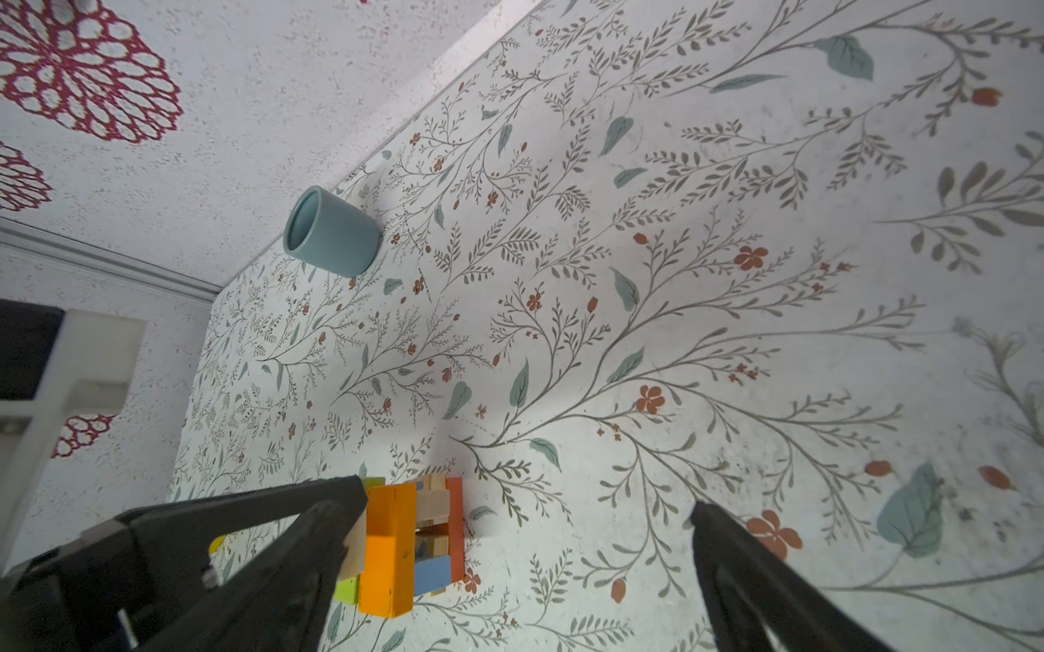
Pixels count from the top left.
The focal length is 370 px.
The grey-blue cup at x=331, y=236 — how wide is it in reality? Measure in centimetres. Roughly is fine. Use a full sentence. The breadth of the grey-blue cup at x=331, y=236 is about 7 centimetres.
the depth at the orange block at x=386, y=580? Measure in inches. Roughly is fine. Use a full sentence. Measured from the camera, the orange block at x=386, y=580 is 7 inches away.
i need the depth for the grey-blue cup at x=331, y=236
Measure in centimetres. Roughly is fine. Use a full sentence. The estimated depth of the grey-blue cup at x=331, y=236 from the camera is 38 centimetres.
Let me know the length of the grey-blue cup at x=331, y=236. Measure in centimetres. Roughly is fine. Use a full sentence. Based on the photo, the length of the grey-blue cup at x=331, y=236 is estimated at 10 centimetres.
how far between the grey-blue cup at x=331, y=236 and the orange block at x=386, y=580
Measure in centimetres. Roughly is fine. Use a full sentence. The estimated distance from the orange block at x=386, y=580 to the grey-blue cup at x=331, y=236 is 31 centimetres.
